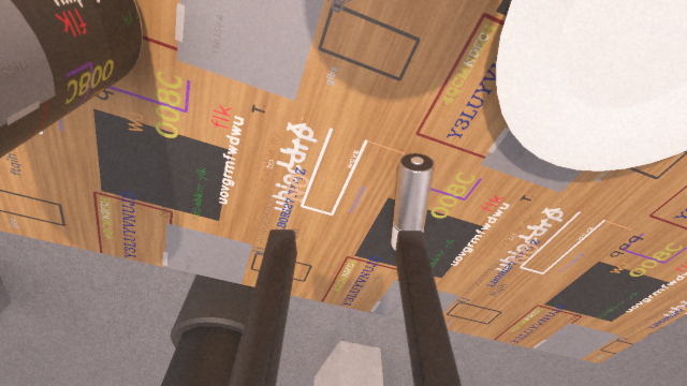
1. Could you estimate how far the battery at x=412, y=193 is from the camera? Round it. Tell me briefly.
Close to 20 cm.
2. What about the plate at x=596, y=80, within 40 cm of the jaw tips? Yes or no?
Yes.
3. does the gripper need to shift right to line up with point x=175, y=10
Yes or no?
No.
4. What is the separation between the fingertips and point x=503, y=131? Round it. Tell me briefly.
approx 14 cm
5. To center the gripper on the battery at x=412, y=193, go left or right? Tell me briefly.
Going by the photo, right.
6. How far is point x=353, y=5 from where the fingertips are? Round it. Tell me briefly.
About 12 cm.
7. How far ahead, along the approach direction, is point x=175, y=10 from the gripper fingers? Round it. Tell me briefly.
11 cm.
